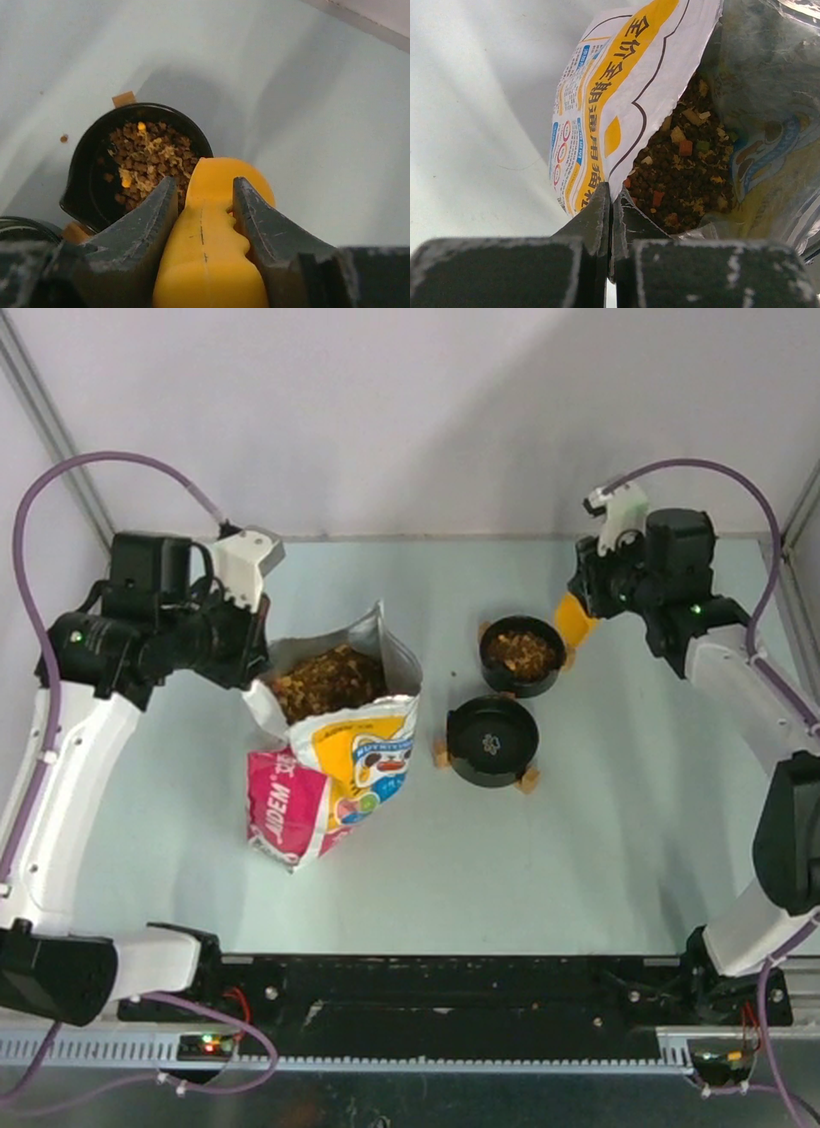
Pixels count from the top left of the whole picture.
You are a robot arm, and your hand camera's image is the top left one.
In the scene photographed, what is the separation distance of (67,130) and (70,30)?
11.9 centimetres

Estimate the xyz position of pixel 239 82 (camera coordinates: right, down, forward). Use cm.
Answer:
(3.8, -7.9, 38.2)

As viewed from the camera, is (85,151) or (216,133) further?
(216,133)

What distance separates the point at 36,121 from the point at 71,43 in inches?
3.83

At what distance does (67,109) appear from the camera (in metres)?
0.37

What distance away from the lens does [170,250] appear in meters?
0.09

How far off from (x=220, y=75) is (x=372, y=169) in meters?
0.19

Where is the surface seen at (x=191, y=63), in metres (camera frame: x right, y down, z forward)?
(-0.014, -0.102, 0.386)

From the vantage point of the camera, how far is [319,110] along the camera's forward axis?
14.86 inches

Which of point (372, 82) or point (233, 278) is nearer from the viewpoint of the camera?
point (233, 278)

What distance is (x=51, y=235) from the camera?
300 mm

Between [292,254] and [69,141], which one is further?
[69,141]

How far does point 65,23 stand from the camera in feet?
1.29

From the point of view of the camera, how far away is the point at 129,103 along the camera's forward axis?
0.32 metres

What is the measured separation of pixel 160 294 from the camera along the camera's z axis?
7.0cm

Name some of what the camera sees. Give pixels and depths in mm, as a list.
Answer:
- scoop (207, 272): 70 mm

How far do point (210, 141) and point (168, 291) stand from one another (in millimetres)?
299

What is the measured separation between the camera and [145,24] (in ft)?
1.30
